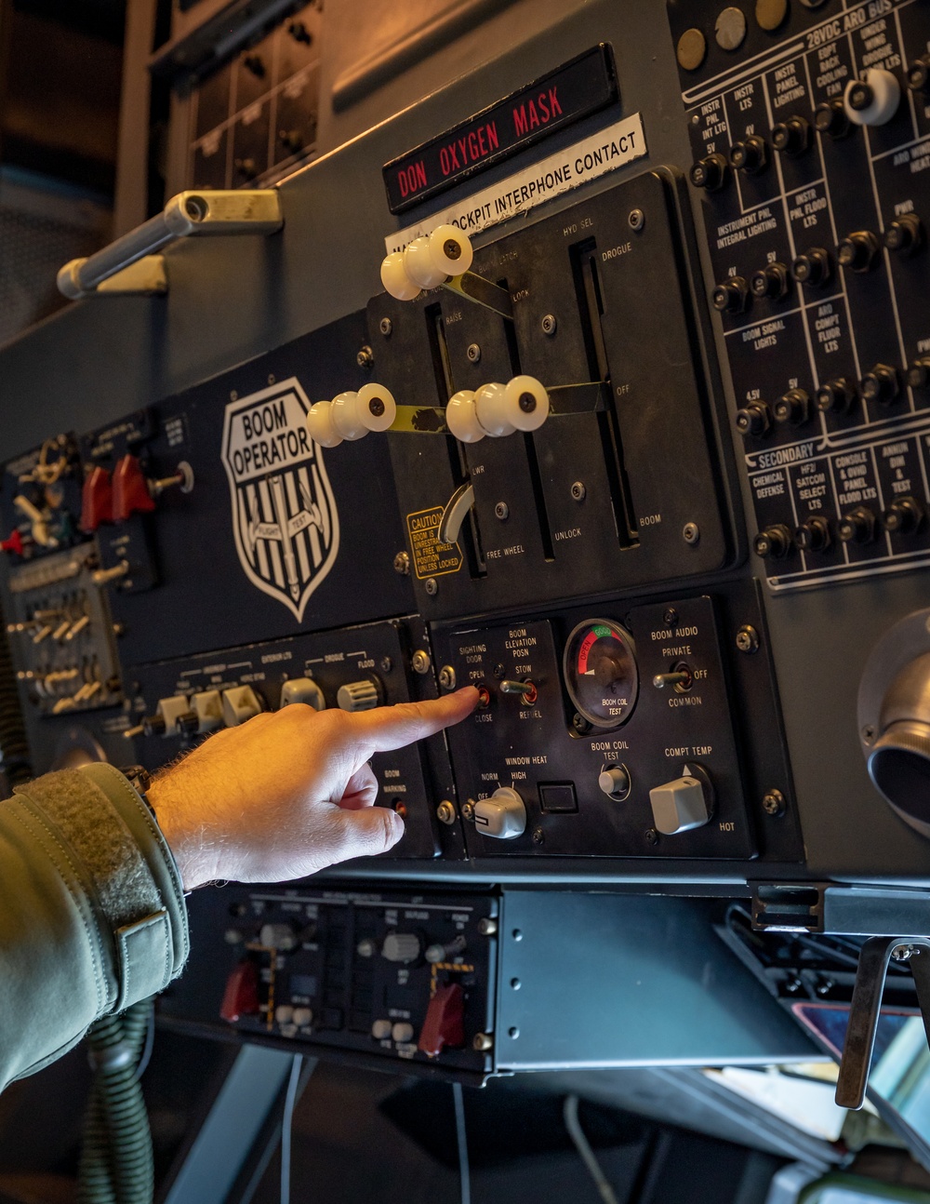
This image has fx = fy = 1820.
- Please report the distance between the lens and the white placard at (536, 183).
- 77.3 cm
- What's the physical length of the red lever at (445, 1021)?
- 3.7 cm
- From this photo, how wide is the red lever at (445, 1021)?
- 1.9 cm
